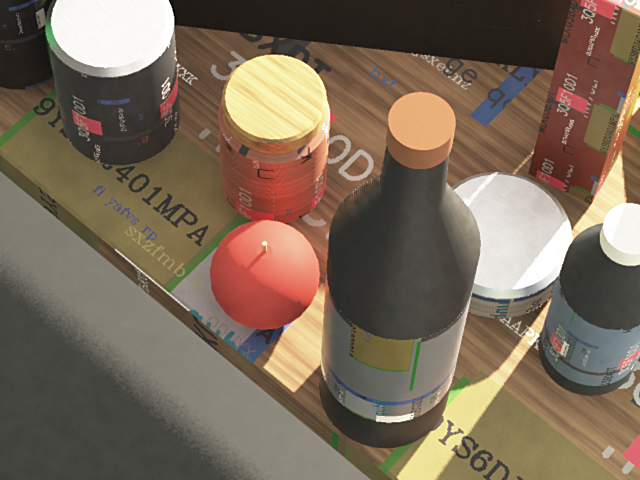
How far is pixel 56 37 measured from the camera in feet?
3.538

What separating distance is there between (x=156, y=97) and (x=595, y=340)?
0.294 m

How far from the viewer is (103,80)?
1075mm

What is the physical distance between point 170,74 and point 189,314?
5.65 inches

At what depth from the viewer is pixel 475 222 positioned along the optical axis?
93.9 cm

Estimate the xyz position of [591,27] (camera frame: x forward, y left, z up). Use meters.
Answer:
(1.015, -0.146, 0.115)

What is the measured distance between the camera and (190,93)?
3.913 feet

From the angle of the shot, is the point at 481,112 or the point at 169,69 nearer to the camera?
the point at 169,69

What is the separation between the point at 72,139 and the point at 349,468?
2.773 ft

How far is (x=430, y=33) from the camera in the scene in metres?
1.188

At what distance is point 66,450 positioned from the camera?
1.930m

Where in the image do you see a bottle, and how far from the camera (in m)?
[398,285], 0.911 m

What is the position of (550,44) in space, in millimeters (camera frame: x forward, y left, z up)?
(1182, -145, 123)

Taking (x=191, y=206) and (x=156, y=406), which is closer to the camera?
(x=191, y=206)

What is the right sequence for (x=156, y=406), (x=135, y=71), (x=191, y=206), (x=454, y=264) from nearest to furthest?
(x=454, y=264)
(x=135, y=71)
(x=191, y=206)
(x=156, y=406)

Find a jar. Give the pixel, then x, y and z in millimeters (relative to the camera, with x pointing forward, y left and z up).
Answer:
(273, 139), at (1063, 26, 57)

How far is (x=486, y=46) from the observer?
1193 mm

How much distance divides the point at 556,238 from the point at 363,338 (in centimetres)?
19.7

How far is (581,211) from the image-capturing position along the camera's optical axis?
1.160 metres
